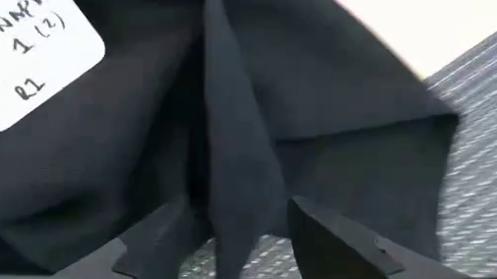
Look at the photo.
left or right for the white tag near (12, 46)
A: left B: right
A
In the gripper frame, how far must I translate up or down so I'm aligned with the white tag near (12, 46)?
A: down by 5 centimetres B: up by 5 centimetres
B
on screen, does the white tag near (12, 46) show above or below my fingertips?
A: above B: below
A
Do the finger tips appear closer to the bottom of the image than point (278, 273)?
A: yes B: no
B
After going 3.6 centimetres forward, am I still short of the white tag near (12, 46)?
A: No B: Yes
A
